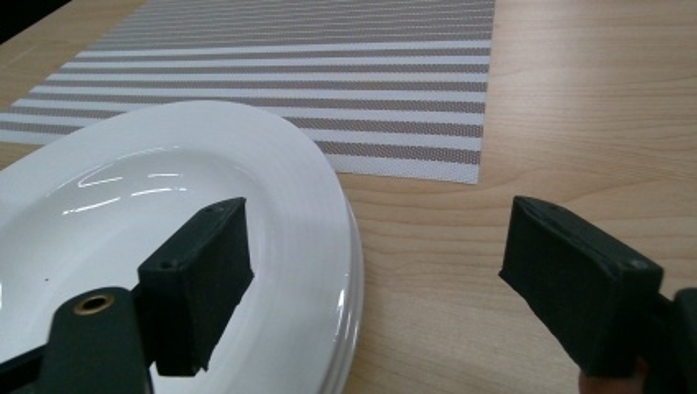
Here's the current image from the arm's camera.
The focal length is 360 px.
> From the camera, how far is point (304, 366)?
4.3 inches
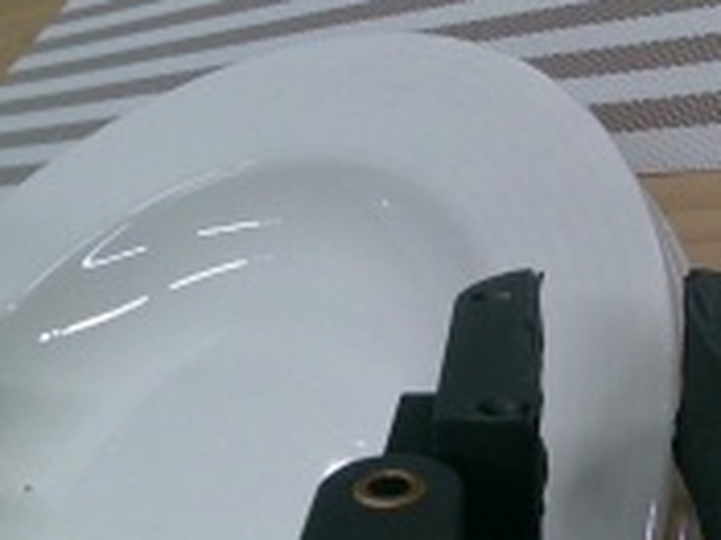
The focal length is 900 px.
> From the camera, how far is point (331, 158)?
7.6 inches
